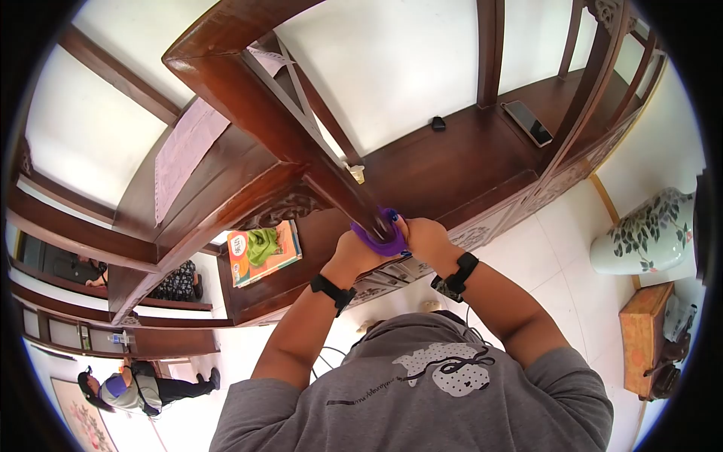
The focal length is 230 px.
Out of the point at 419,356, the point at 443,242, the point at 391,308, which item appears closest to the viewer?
the point at 419,356

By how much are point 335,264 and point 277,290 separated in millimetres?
314

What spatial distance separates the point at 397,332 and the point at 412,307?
3.027 ft

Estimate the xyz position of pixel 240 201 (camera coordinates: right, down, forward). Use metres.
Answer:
(-0.084, -0.019, 0.150)

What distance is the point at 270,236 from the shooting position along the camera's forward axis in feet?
1.987

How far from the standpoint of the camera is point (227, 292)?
0.677 metres

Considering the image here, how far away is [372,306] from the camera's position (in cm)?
144.0

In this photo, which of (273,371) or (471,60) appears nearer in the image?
(273,371)

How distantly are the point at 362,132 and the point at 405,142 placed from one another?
5.14 inches

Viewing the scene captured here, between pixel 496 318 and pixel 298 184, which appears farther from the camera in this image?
pixel 496 318

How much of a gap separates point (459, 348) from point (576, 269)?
4.804 ft

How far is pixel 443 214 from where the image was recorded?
1.684ft

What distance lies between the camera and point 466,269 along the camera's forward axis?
1.090ft

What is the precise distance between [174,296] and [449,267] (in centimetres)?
229.1

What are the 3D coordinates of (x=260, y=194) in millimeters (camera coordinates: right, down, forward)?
(-69, -24, 154)

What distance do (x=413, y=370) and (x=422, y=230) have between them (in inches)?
9.20

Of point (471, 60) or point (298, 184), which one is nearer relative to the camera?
point (298, 184)

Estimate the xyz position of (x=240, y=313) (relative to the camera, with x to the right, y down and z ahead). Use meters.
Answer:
(-0.372, 0.271, 0.632)

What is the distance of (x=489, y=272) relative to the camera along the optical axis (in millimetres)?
334

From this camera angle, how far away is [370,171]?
62.0cm

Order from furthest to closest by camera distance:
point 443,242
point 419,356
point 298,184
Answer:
1. point 443,242
2. point 419,356
3. point 298,184

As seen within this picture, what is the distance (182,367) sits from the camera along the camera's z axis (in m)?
1.976

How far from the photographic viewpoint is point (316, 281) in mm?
379
